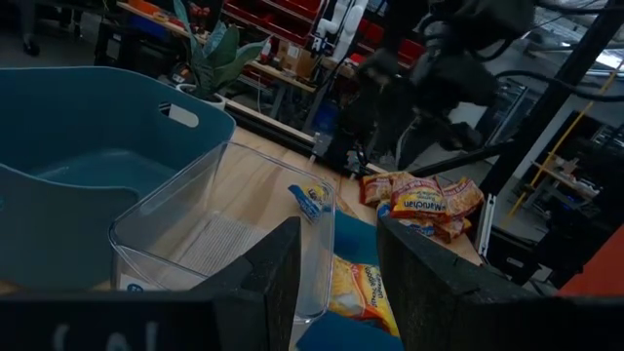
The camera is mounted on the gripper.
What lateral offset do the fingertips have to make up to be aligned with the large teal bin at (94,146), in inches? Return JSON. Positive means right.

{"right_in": -12.2}

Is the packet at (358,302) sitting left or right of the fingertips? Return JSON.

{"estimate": "right"}

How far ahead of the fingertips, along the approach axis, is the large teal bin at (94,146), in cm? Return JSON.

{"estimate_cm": 31.6}

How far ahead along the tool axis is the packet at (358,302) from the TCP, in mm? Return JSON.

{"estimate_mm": 148}

